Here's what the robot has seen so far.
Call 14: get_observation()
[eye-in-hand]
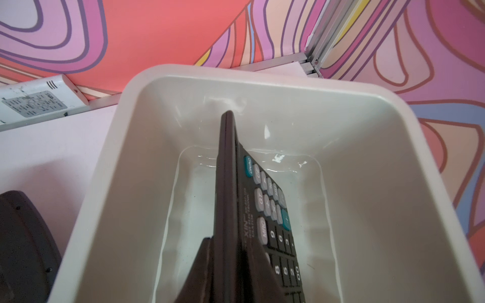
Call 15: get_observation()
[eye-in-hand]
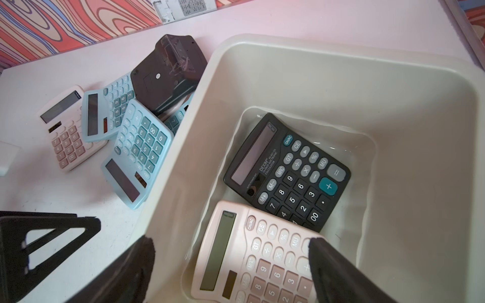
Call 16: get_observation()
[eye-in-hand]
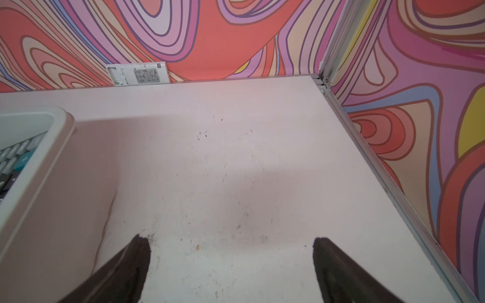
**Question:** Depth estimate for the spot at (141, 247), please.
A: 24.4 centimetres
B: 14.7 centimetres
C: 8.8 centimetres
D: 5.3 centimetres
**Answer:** C

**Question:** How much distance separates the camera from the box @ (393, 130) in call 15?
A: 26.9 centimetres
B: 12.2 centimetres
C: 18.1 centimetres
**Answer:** C

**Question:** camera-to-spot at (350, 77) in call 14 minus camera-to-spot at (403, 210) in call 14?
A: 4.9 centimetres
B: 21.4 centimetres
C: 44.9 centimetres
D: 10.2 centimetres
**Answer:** B

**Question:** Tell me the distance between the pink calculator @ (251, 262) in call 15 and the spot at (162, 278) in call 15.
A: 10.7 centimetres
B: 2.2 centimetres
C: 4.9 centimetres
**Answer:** A

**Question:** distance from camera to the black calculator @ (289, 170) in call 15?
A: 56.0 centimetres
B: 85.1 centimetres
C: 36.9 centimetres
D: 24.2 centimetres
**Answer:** D

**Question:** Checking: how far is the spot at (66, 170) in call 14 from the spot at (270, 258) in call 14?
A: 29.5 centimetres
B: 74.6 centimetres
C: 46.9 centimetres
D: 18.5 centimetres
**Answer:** A

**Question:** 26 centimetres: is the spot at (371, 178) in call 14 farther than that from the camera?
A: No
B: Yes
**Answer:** A

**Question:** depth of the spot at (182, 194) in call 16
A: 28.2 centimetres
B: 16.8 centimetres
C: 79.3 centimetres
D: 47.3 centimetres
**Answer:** A

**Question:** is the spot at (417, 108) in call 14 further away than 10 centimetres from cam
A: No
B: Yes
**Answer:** B

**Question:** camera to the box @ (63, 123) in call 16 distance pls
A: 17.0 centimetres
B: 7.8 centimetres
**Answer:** A

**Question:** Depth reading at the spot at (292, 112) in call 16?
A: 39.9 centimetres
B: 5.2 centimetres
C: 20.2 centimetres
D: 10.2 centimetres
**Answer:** A

